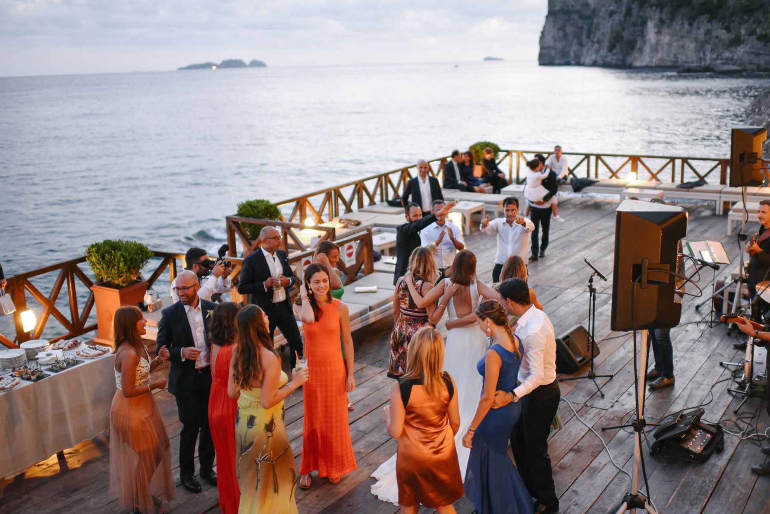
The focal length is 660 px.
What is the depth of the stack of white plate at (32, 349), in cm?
516.8
